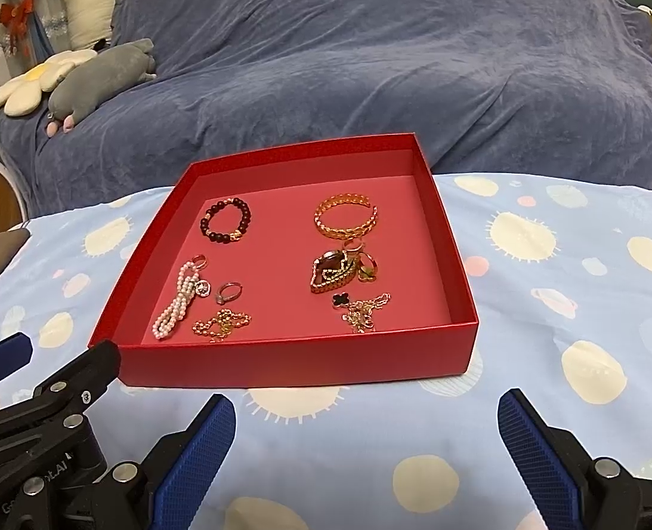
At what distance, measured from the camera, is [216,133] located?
814mm

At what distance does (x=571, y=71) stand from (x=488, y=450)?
96.8 cm

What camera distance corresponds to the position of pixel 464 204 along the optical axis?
0.336 metres

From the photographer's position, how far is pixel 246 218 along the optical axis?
35.4cm

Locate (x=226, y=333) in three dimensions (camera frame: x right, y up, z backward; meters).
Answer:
(-0.073, -0.049, -0.256)

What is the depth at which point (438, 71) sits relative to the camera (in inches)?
28.28

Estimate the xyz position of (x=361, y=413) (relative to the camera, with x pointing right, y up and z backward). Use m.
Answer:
(0.019, -0.085, -0.199)

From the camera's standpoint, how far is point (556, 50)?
786 mm

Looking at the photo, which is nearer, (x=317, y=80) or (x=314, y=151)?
(x=314, y=151)

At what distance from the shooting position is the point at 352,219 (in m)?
0.332

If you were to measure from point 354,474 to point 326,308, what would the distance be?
12.0 centimetres

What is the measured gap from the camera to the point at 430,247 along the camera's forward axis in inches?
11.33

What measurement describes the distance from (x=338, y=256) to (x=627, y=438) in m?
0.239

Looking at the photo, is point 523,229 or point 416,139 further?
point 416,139

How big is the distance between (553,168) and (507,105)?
0.590ft

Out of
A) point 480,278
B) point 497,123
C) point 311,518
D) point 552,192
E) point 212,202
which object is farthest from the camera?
point 497,123

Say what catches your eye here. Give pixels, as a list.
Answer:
- pearl strand (177,301)
- clover necklace (361,308)
- small ring (228,292)
- gold chain (222,323)
- dark bead bracelet (225,221)
- gold cuff bangle (346,219)

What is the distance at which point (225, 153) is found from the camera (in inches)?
32.77
